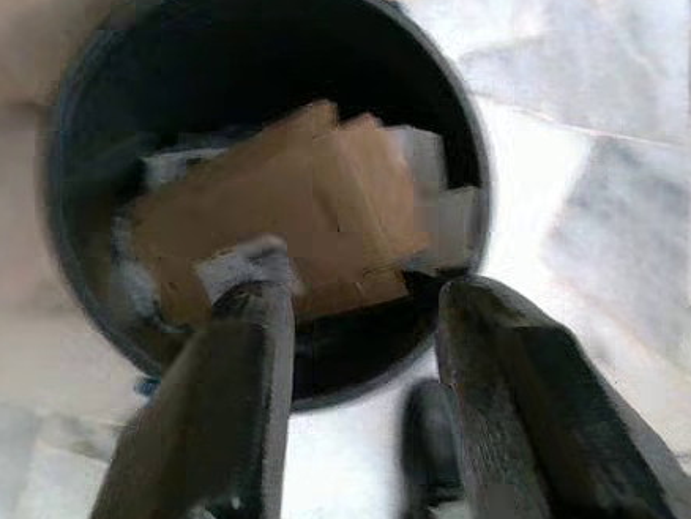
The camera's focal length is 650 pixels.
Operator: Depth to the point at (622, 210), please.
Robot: 79.4 centimeters, roughly.
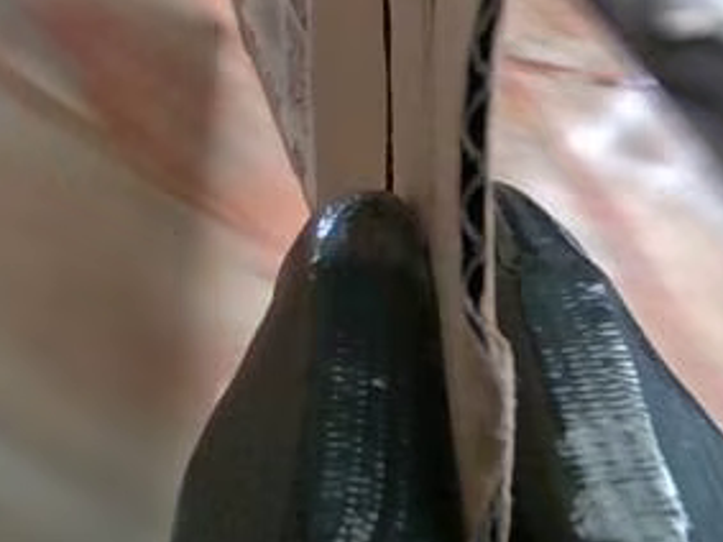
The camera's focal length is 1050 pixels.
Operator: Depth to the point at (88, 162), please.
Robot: 23.8 centimeters, roughly.
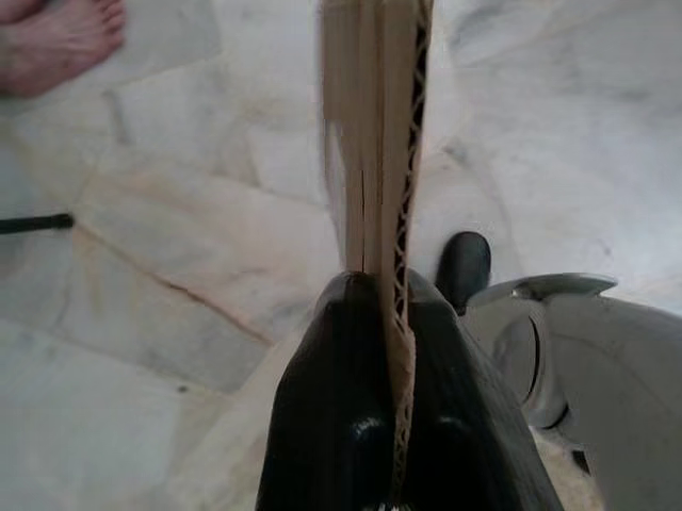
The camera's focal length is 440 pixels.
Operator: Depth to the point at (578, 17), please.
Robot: 61.3 centimeters, roughly.
